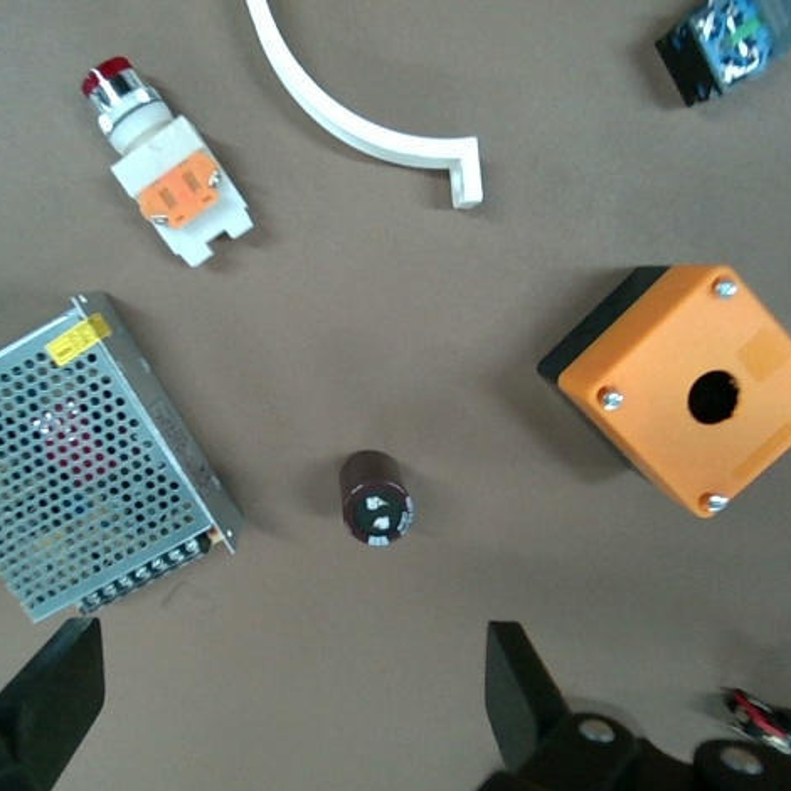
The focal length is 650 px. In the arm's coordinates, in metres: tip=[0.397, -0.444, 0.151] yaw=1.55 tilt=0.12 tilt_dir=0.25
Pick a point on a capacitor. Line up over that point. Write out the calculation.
Capacitor: pixel (376, 504)
Where the gripper would land: (303, 472)
Error right in the image ≈ 0.031 m
Error up in the image ≈ 0.000 m
Image right, in the arm's axes = (cos(yaw), sin(yaw)) = (cos(1.55), sin(1.55)) = (0.021, 1.000)
Image up, in the arm's axes = (-sin(yaw), cos(yaw)) = (-1.000, 0.021)
Move = error right × image right + error up × image up = 0.031 × (0.021, 1.000) + 0.000 × (-1.000, 0.021) = (0.001, 0.031) m
Target = tip + move = (0.397, -0.444) + (0.001, 0.031) = (0.398, -0.413) m
Length of the move = √(0.001² + 0.031²) = 0.031 m
Lined up before moving (within 0.02 m)? 0.031 ≥ 0.02, so no
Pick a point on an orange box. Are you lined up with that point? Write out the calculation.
Orange box: pixel (679, 366)
Where the gripper would land: (303, 472)
Error right in the image ≈ 0.145 m
Error up in the image ≈ 0.058 m
Image right, in the arm's axes = (cos(yaw), sin(yaw)) = (cos(1.55), sin(1.55)) = (0.021, 1.000)
Image up, in the arm's axes = (-sin(yaw), cos(yaw)) = (-1.000, 0.021)
Move = error right × image right + error up × image up = 0.145 × (0.021, 1.000) + 0.058 × (-1.000, 0.021) = (-0.055, 0.146) m
Target = tip + move = (0.397, -0.444) + (-0.055, 0.146) = (0.342, -0.298) m
Length of the move = √((-0.055)² + 0.146²) = 0.156 m
Lined up (within 0.02 m)? 0.156 ≥ 0.02, so no
